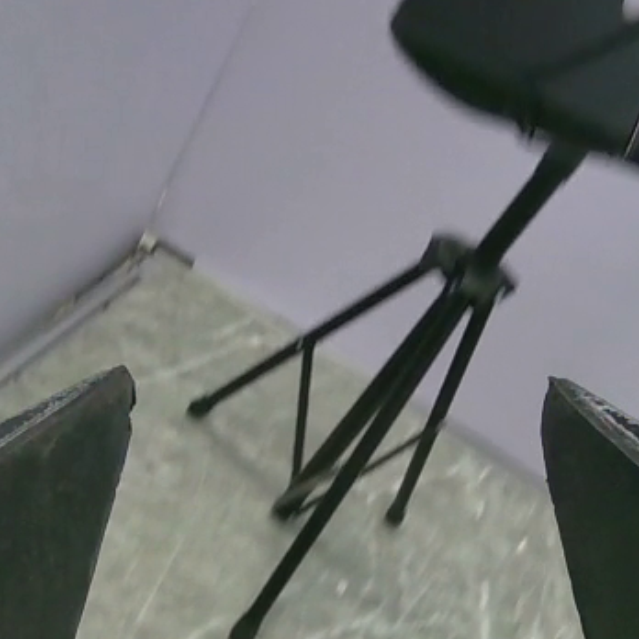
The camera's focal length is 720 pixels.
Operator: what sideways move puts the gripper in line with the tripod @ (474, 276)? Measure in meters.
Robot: right: 0.074m
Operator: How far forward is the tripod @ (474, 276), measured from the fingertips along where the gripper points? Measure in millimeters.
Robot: 231mm
